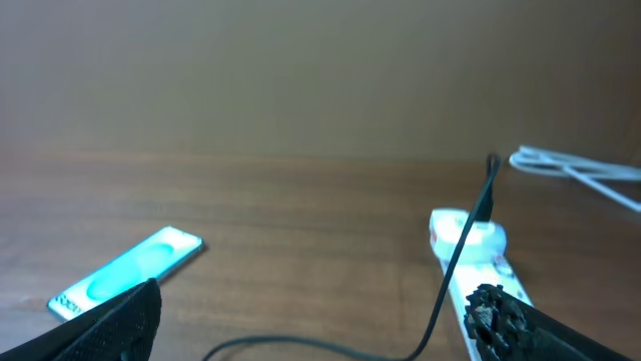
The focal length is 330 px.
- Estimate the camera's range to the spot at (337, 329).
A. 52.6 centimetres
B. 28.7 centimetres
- B. 28.7 centimetres
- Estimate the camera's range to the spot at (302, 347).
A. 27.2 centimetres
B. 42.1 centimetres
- A. 27.2 centimetres
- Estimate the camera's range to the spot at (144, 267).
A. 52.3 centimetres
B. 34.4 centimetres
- B. 34.4 centimetres
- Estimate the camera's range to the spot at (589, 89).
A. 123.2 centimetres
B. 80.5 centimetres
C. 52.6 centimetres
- C. 52.6 centimetres
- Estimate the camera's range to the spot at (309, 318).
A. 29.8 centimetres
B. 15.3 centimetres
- A. 29.8 centimetres
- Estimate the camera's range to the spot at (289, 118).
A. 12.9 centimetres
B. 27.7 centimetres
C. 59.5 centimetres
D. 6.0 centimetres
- C. 59.5 centimetres
